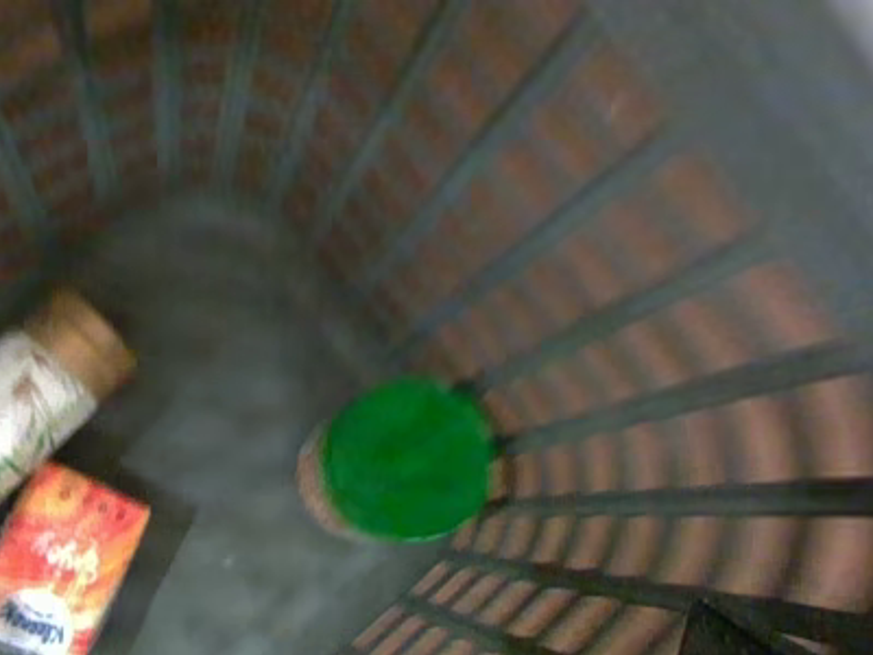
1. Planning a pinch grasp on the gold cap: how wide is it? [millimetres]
26 millimetres
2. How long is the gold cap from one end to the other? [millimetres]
47 millimetres
